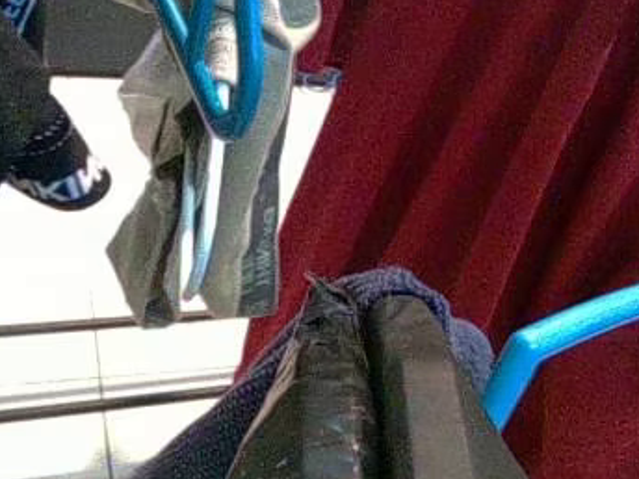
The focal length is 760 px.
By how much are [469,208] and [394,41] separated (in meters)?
0.114

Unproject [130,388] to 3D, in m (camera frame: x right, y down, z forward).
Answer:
(-0.222, 0.175, 0.869)

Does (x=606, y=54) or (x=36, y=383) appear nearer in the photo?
(x=606, y=54)

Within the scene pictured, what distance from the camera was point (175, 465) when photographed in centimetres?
10.9

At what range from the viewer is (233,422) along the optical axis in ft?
0.332

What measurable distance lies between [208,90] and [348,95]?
10.14 inches

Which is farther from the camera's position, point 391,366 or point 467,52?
point 467,52

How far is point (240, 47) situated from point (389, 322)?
0.174 metres

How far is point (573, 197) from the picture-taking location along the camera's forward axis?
1.457ft

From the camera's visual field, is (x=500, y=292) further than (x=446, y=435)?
Yes

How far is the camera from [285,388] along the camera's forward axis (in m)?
0.081

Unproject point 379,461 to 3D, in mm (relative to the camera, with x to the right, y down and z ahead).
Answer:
(5, 20, 69)

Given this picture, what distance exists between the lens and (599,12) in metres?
0.393

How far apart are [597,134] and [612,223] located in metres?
0.051

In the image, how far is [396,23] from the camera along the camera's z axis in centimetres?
46.2

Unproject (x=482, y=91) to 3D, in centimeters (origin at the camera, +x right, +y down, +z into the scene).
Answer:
(9.5, -8.7, 44.8)

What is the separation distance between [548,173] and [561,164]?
1.2cm

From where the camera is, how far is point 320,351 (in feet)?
0.277

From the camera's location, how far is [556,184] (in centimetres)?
43.9

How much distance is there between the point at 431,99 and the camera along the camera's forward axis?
471mm

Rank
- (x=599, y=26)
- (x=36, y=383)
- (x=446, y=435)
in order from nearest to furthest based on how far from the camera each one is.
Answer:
(x=446, y=435) < (x=599, y=26) < (x=36, y=383)

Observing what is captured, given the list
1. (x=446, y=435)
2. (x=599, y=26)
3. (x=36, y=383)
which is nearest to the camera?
(x=446, y=435)

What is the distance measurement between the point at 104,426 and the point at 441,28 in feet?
1.984
